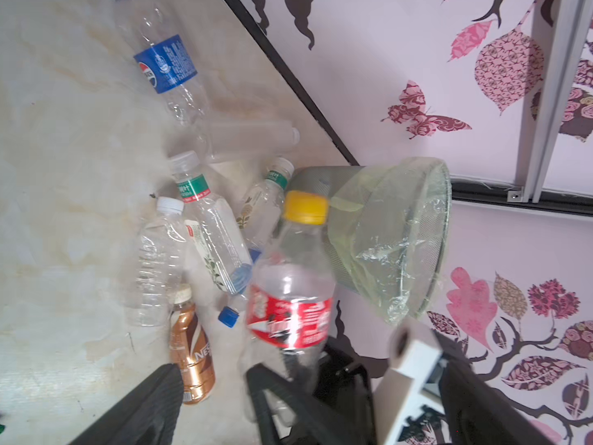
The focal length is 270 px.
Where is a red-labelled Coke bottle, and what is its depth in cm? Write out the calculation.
Position in the image: (292, 283)
Opposite edges: (280, 375), (304, 192)
Size in pixels = √((304 - 280)² + (375 - 192)²) = 185 px
True size ≈ 12.0 cm
Distance = focal length · true size / size in pixels = 270 · 12.0 / 185 = 17.5 cm
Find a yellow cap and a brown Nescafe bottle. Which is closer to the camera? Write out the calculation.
Yellow cap: pixel (306, 208), depth ≈ 18.4 cm
Brown Nescafe bottle: pixel (188, 345), depth ≈ 40.1 cm
Comparison: 18.4 < 40.1
Closer: yellow cap
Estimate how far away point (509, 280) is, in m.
0.662
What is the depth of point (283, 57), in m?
0.544
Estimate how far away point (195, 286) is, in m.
0.451
